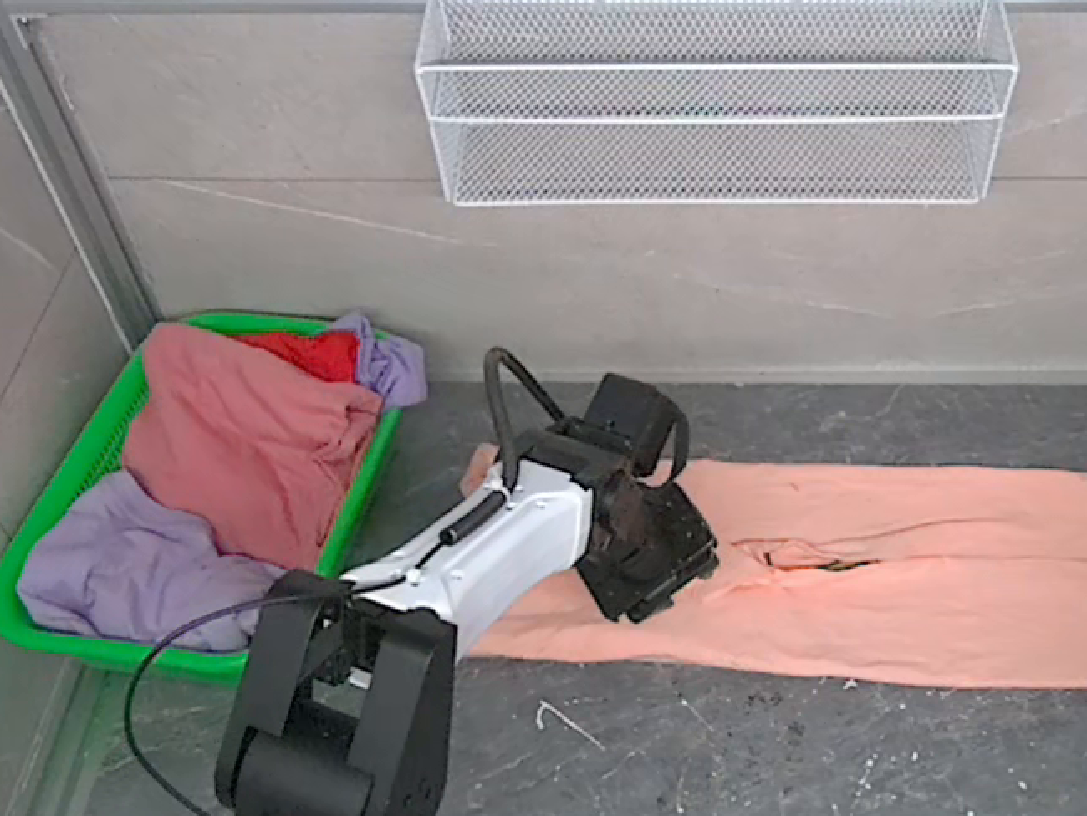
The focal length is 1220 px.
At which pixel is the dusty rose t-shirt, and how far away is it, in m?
(261, 448), 1.070 m
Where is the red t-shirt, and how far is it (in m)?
(335, 355), 1.077 m
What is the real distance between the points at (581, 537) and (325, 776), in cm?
22.1
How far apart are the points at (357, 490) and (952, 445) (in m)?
0.56
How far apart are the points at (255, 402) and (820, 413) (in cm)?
52.7
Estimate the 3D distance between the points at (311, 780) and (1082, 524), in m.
0.77
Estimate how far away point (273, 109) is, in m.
1.03
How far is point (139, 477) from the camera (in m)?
1.06
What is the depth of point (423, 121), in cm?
89.3
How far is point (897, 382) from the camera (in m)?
1.24
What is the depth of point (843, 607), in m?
1.05
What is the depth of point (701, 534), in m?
0.91
